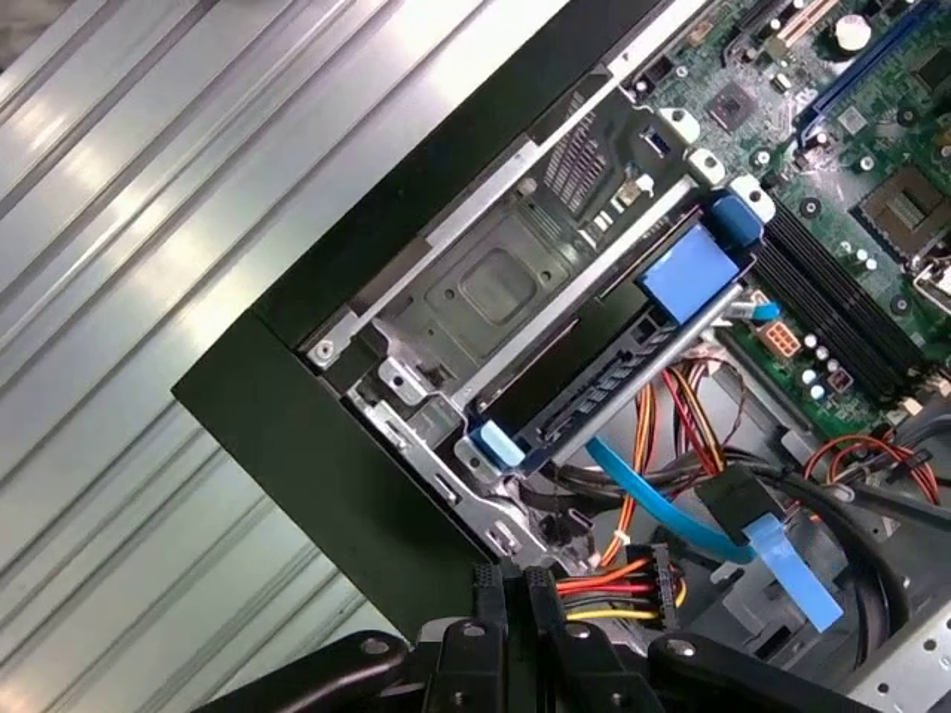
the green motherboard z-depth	12.9 in.
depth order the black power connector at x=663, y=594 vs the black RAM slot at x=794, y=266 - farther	The black RAM slot.
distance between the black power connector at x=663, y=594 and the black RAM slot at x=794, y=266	9.2 in.
